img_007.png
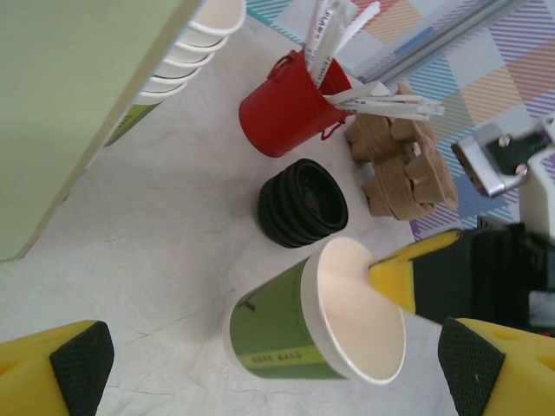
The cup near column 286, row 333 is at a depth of 199 mm.
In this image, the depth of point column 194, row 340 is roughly 293 mm.
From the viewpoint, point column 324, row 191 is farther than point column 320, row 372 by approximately 215 mm.
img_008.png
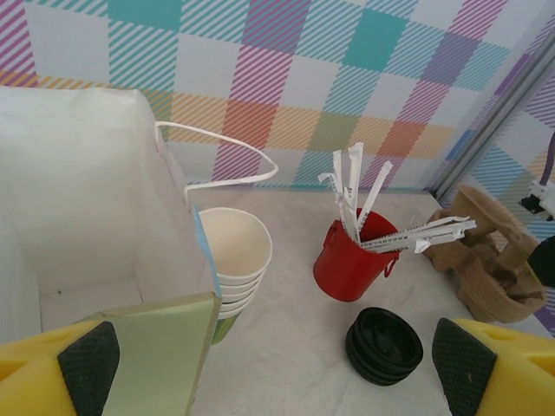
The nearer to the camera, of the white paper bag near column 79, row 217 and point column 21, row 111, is point column 21, row 111.
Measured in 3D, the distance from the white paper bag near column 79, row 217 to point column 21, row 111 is 123 mm.
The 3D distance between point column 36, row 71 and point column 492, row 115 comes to 859 mm.
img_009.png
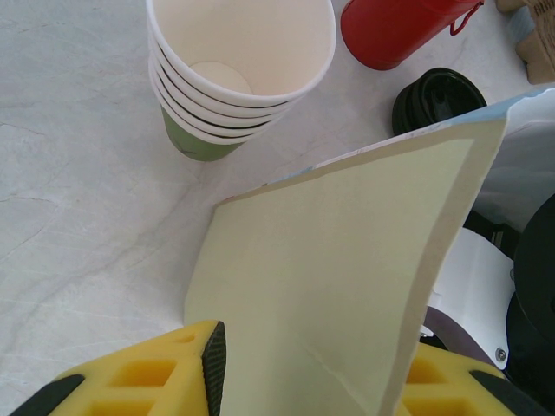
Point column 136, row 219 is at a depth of 288 mm.
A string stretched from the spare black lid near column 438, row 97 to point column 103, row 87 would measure 326 mm.
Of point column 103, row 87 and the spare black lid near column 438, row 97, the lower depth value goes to point column 103, row 87.
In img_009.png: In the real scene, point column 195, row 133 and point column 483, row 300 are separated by 175 mm, point to point.
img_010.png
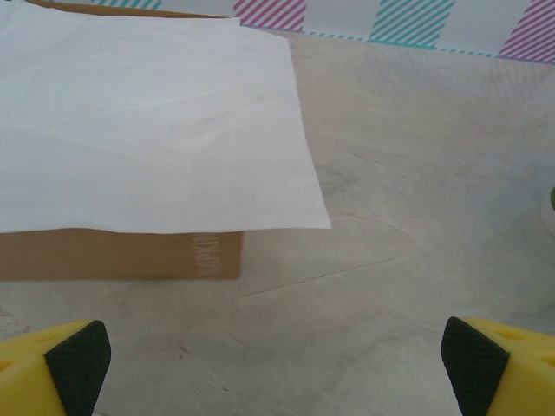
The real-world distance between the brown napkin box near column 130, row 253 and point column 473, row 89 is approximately 377 mm.
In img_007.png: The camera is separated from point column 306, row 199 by 399 mm.
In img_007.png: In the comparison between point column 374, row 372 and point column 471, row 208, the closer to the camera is point column 374, row 372.
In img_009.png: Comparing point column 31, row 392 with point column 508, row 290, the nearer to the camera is point column 508, row 290.
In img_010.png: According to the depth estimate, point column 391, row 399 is 161 mm from the camera.
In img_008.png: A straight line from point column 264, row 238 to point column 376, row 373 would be 230 mm long.
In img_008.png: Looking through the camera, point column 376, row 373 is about 415 mm away.
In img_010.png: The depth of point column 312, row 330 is 178 mm.
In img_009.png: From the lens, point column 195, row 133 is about 208 mm away.
